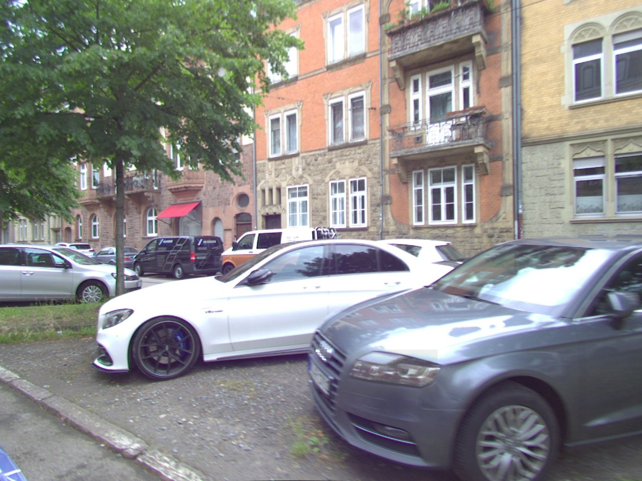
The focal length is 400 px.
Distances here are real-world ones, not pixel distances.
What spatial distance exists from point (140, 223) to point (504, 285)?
26.6 m

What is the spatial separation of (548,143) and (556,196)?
64.8 inches

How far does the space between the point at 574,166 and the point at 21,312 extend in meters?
15.0

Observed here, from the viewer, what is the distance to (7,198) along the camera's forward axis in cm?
1157

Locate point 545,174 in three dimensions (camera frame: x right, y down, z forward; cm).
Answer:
(709, -202, 1312)

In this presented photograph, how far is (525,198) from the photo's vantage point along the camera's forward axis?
13429mm

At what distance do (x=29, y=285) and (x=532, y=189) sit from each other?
565 inches

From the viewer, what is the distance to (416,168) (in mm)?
15275

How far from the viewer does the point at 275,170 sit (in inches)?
768

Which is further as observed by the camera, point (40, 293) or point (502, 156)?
point (502, 156)

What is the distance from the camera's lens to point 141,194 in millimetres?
24613

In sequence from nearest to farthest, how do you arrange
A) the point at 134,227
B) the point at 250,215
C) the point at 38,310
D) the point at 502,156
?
the point at 38,310, the point at 502,156, the point at 250,215, the point at 134,227

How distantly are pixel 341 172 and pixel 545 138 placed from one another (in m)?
7.52

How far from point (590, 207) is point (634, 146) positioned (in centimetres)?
192

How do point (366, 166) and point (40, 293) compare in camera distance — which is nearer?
point (40, 293)

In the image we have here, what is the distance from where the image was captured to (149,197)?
2460 centimetres

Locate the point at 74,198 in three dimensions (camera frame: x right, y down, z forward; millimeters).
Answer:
(-7766, -1295, 12146)

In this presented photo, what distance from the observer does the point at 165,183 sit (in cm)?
2490

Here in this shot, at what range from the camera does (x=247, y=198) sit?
22.3m

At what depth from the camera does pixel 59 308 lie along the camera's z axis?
785 cm

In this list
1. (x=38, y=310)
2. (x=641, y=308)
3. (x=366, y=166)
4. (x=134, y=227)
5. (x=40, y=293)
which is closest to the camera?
(x=641, y=308)

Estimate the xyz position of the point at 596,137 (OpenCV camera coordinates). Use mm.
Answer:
(8126, -2973, 12356)

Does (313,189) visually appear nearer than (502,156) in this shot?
No
